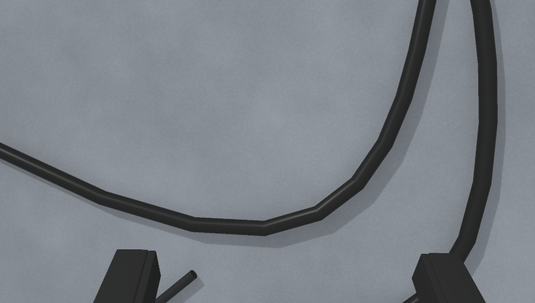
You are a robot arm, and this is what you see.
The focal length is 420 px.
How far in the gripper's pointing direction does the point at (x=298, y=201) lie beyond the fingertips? 4.1 centimeters
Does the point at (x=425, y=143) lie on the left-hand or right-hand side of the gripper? right
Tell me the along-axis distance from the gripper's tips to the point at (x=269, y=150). 5.4 centimeters
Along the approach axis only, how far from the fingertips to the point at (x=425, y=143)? 4.8 centimeters
